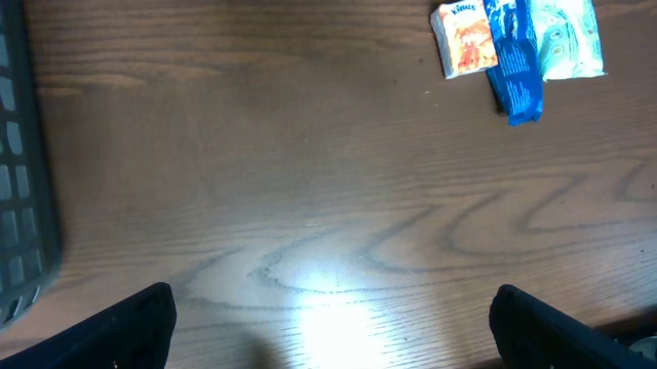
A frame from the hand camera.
1. How far forward, along the gripper's axis, is the blue packet located at <514, 77> from the tips of the jaws in centimetres? Roughly is fine.
That'd be 31 centimeters.
2. how far ahead of the gripper tips is the pale green packet located at <562, 16> along its axis
Measure in centimetres. Roughly is fine.
35 centimeters from the fingertips.
3. If I wanted my jaws lined up with the pale green packet located at <562, 16>, how far would I slide sideways in centimetres? Roughly is fine.
It comes to 26 centimeters to the right.
4. Give me the in-plane correction for aiming the gripper at the blue packet located at <514, 77>. Measure in centimetres. Roughly is fine.
20 centimeters to the right and 2 centimeters up to line up with the blue packet located at <514, 77>.
